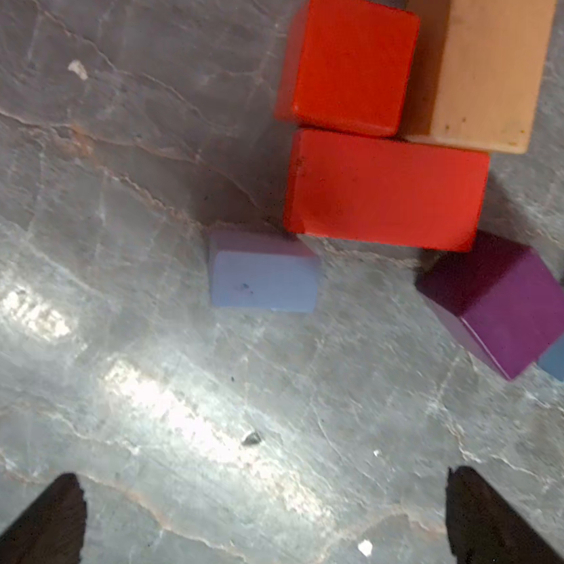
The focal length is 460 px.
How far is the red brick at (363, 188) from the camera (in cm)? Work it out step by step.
Physical span ~ 6.1 cm
Opposite edges: (288, 178), (482, 205)
Span in pixels = sqrt((482 - 288)**2 + (205 - 178)**2) = 196 px
Distance from the camera = focal length * physical span / span in pixels = 460 * 6.1 / 196 = 14.3 cm
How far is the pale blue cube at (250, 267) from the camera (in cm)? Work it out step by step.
Physical span ~ 3.0 cm
Opposite edges: (207, 265), (321, 272)
Span in pixels = sqrt((321 - 207)**2 + (272 - 265)**2) = 114 px
Distance from the camera = focal length * physical span / span in pixels = 460 * 3.0 / 114 = 12.1 cm
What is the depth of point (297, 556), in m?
0.173
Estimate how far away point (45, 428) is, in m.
0.151
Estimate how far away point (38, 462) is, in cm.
15.2
